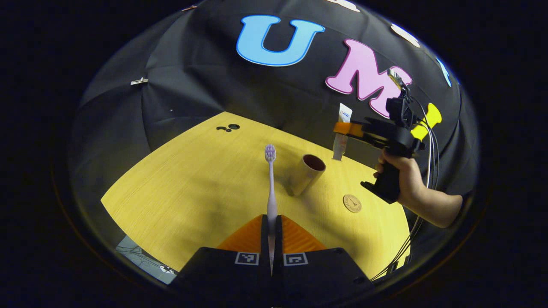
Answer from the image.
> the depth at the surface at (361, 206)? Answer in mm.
394mm
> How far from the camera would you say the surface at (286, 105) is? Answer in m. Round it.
0.57m
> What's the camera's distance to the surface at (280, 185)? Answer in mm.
392mm
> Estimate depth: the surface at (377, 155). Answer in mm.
589mm
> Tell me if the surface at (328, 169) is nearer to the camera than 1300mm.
Yes
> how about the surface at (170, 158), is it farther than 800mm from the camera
No
